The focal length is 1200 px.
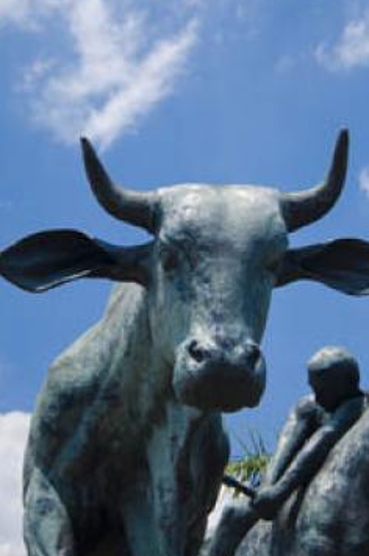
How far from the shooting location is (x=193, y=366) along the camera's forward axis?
3.19 m

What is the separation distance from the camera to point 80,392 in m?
4.06

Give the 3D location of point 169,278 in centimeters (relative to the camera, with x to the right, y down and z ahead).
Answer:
(-4, 0, 364)

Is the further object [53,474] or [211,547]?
[211,547]

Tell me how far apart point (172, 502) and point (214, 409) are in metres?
0.76

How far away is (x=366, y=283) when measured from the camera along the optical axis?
4407 millimetres

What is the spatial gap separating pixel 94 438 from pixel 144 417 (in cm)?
19

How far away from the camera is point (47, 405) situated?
13.5ft

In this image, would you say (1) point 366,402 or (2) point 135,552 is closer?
(2) point 135,552

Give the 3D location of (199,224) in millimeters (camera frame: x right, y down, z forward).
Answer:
(45, -161, 3596)

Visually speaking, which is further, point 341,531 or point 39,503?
point 341,531

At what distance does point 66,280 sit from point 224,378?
1.08 metres

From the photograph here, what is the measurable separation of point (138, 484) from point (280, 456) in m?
2.52

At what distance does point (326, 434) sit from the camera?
249 inches

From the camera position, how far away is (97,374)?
4.06 metres

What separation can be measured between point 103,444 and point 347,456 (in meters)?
2.37

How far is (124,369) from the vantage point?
13.1 feet

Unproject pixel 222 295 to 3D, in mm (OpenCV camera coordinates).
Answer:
(108, 51, 3392)

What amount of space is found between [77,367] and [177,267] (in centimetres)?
72

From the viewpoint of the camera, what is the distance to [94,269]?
4.06 meters

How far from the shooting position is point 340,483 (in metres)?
6.05
